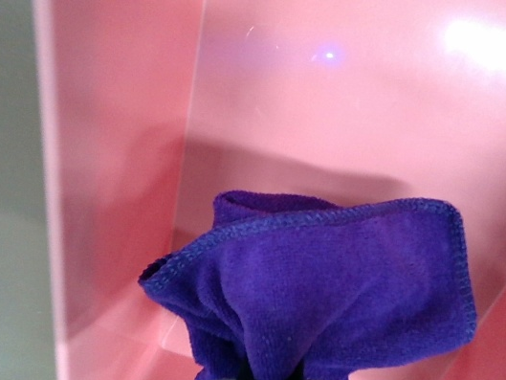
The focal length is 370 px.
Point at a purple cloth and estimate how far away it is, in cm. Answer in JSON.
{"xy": [294, 278], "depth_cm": 13.3}
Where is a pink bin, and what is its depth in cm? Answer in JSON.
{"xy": [466, 102], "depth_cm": 19.5}
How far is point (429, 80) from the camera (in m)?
0.191
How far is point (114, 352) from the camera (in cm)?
21.4
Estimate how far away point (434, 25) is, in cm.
18.0
